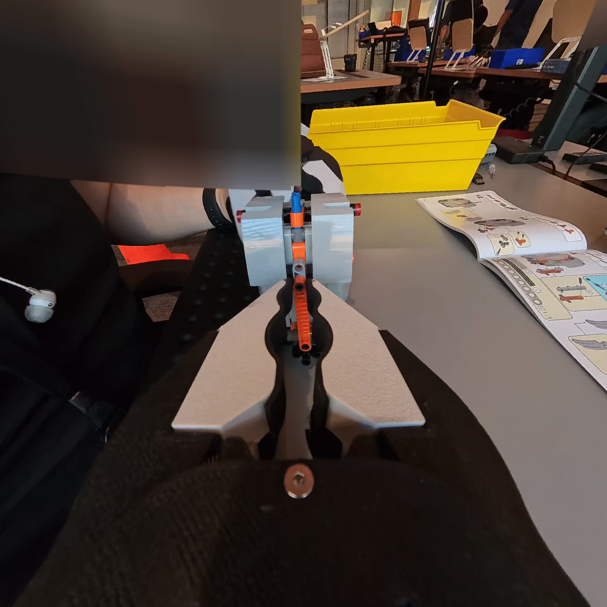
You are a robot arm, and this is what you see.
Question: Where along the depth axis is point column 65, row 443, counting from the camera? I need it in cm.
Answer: around 16.6 cm

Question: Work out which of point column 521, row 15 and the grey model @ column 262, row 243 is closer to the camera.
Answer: the grey model @ column 262, row 243

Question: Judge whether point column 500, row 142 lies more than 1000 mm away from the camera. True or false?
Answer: false

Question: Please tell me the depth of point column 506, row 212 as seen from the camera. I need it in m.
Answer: around 0.365 m

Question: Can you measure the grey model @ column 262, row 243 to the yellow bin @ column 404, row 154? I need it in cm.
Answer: around 36.6 cm

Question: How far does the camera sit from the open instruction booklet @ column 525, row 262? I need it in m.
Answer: around 0.270 m

